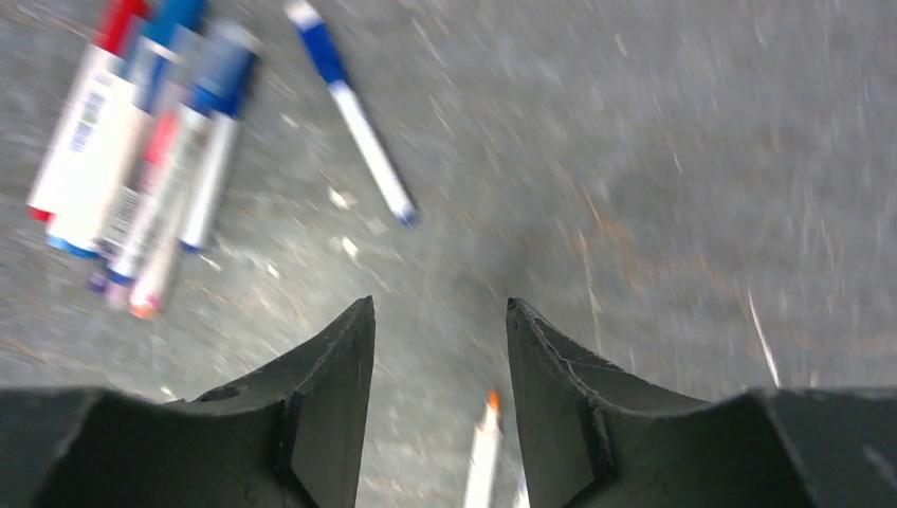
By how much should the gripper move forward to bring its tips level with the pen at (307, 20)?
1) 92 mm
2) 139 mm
2
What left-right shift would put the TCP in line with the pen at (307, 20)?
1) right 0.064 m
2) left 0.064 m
2
